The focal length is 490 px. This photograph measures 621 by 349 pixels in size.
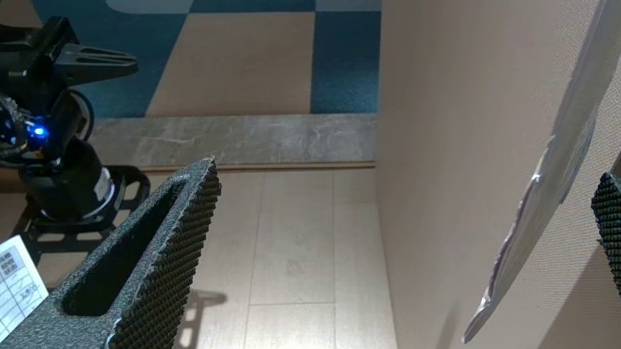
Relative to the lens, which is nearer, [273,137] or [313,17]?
[273,137]

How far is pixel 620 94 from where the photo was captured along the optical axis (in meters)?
0.188

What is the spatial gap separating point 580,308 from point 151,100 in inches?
64.14

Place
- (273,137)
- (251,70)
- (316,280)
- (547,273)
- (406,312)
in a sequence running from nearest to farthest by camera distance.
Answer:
(547,273)
(406,312)
(316,280)
(273,137)
(251,70)

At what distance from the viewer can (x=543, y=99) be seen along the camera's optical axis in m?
0.263

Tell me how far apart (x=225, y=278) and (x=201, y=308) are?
0.296 ft

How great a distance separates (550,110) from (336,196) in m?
1.077

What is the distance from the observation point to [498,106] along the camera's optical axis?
0.338 meters

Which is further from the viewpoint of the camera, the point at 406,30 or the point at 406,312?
the point at 406,312

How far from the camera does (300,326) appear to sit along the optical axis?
1.069 m

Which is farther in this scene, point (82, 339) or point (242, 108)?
point (242, 108)

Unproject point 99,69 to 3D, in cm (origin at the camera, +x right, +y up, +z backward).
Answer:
(-20.6, 10.2, -51.6)

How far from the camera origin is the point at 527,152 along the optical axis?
288 mm

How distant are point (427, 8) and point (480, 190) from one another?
262 millimetres

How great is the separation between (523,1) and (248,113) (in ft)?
4.396

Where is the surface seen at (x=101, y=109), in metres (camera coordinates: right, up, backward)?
(-0.673, 0.208, -1.691)

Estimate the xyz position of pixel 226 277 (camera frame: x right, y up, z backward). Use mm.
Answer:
(-200, -249, -1196)

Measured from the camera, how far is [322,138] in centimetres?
148.2

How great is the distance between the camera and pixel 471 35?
1.288 feet

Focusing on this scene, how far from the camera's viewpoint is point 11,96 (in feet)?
1.647

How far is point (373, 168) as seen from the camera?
1.384 meters

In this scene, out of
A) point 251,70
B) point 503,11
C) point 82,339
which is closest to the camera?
point 82,339

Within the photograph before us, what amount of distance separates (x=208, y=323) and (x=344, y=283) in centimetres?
31.7
